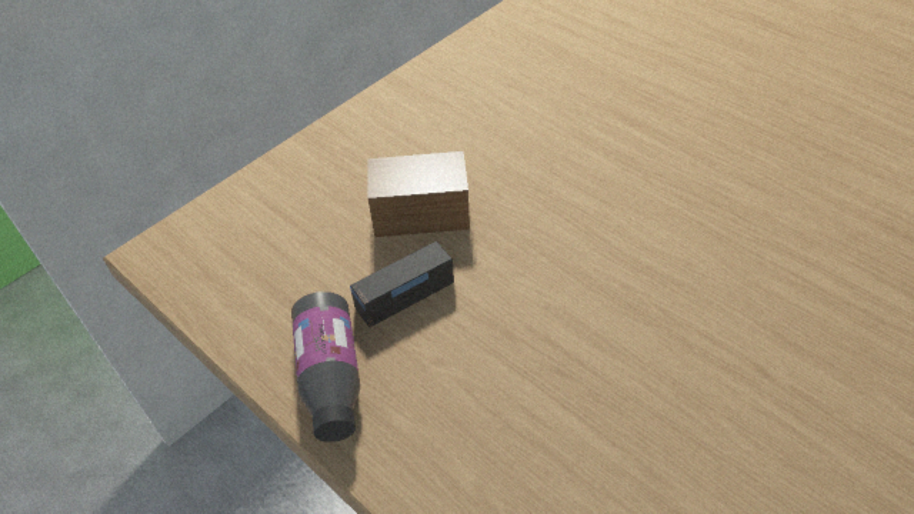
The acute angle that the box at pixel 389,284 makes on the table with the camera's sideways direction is 33 degrees.
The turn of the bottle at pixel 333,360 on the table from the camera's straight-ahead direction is 9 degrees.
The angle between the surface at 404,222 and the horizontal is 90 degrees.
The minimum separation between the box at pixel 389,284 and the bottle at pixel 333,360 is 0.3 inches.
